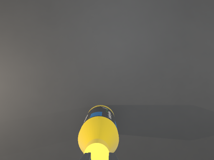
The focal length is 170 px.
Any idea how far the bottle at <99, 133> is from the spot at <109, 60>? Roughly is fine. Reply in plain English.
Measured in 3D, the distance from the bottle at <99, 133> to the spot at <109, 60> is 18 cm.

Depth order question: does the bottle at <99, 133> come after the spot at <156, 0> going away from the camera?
no

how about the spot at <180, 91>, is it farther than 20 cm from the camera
yes

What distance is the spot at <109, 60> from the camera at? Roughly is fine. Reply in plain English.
The spot at <109, 60> sits 35 cm from the camera.

